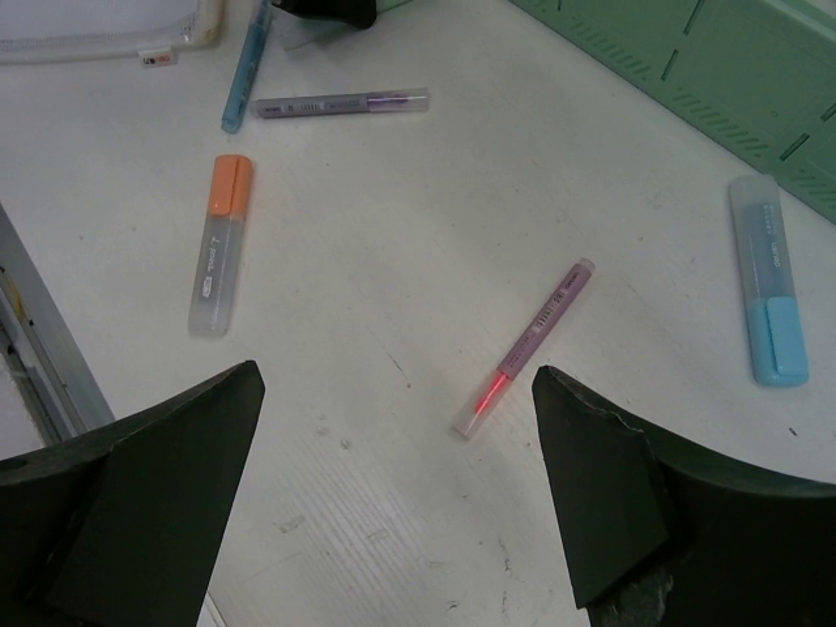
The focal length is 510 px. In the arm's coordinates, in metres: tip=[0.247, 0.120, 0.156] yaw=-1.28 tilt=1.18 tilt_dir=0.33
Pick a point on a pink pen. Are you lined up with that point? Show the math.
Pink pen: at (498, 384)
Where the gripper would land, going straight down: (431, 422)
Offset right in the picture ≈ 0.037 m
Offset up in the picture ≈ 0.019 m
Picture right, in the arm's axes = (cos(yaw), sin(yaw)) = (cos(-1.28), sin(-1.28)) = (0.287, -0.958)
Picture up, in the arm's axes = (-sin(yaw), cos(yaw)) = (0.958, 0.287)
Move = offset right * picture right + offset up * picture up = 0.037 * (0.287, -0.958) + 0.019 * (0.958, 0.287) = (0.029, -0.030) m
New position = tip + move = (0.247, 0.120) + (0.029, -0.030) = (0.276, 0.090) m
Distance to move = sqrt(0.029^2 + (-0.030)^2) = 0.042 m
Lined up (within 0.02 m)? 0.042 >= 0.02, so no
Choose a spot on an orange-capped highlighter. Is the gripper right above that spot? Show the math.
Orange-capped highlighter: at (213, 294)
Where the gripper would land, going straight down: (431, 422)
Offset right in the picture ≈ -0.131 m
Offset up in the picture ≈ 0.075 m
Picture right, in the arm's axes = (cos(yaw), sin(yaw)) = (cos(-1.28), sin(-1.28)) = (0.287, -0.958)
Picture up, in the arm's axes = (-sin(yaw), cos(yaw)) = (0.958, 0.287)
Move = offset right * picture right + offset up * picture up = -0.131 * (0.287, -0.958) + 0.075 * (0.958, 0.287) = (0.034, 0.147) m
New position = tip + move = (0.247, 0.120) + (0.034, 0.147) = (0.281, 0.267) m
Distance to move = sqrt(0.034^2 + 0.147^2) = 0.151 m
Lined up (within 0.02 m)? 0.151 >= 0.02, so no
